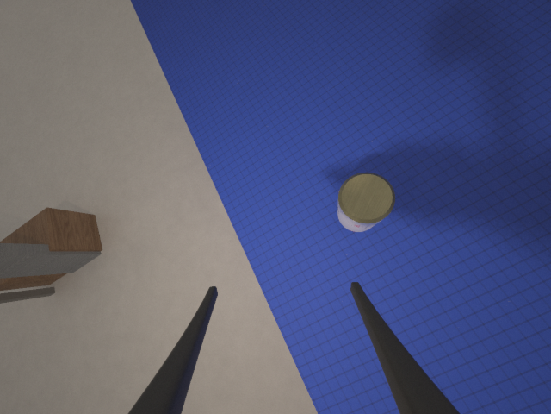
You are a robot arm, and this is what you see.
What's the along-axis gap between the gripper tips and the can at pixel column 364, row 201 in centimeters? Around 14.4 centimeters.
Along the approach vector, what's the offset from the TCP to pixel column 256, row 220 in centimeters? Around 28.0 centimeters.
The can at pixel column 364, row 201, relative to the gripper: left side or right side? Right.
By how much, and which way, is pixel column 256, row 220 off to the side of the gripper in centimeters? 4.3 centimeters to the left.
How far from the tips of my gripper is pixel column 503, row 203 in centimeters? Around 39.6 centimeters.
